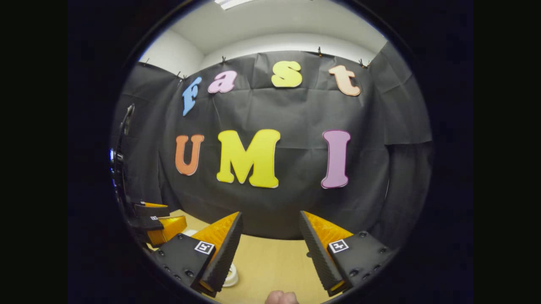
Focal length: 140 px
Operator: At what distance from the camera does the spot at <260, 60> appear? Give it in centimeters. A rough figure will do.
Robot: 79 centimeters or so.
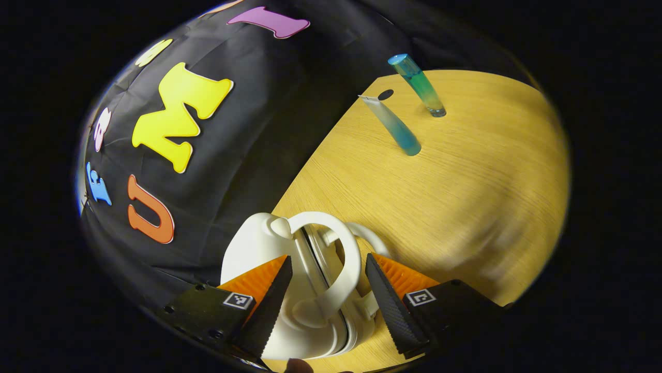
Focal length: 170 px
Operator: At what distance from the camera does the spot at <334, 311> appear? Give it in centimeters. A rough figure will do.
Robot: 10 centimeters or so.
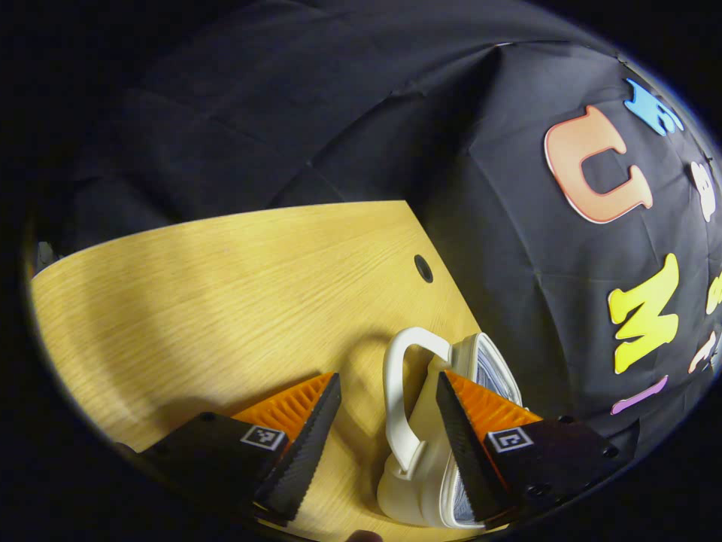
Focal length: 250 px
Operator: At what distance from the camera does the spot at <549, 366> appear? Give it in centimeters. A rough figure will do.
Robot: 43 centimeters or so.
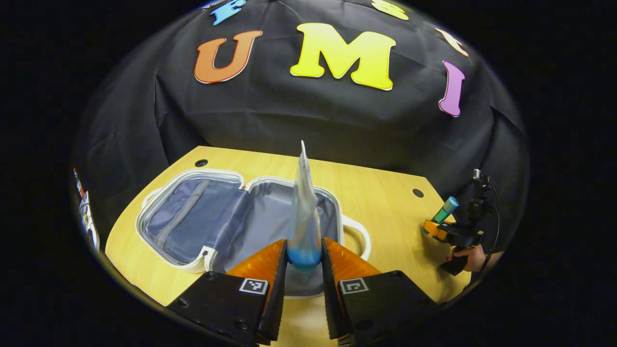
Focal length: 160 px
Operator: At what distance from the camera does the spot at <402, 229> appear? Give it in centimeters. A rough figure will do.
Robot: 33 centimeters or so.
